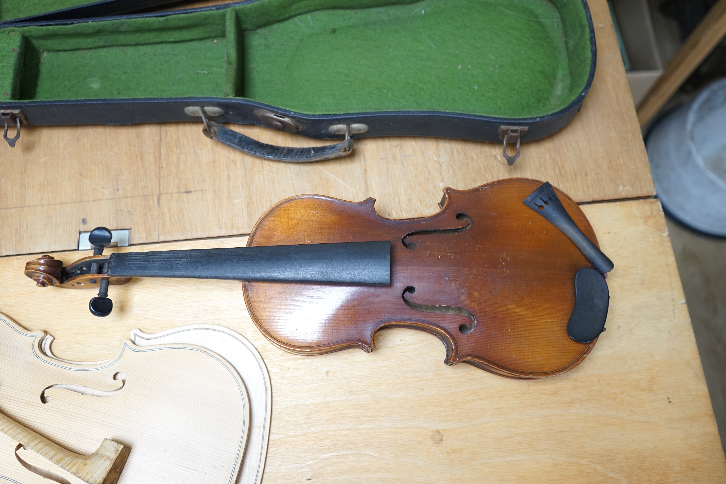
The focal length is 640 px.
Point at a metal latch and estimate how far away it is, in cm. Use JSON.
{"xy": [279, 121], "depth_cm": 71.6}
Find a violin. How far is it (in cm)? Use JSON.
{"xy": [400, 274], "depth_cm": 63.1}
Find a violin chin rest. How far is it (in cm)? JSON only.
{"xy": [589, 306], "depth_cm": 62.0}
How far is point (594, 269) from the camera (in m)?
0.631
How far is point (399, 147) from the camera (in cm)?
74.9
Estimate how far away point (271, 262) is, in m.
0.627
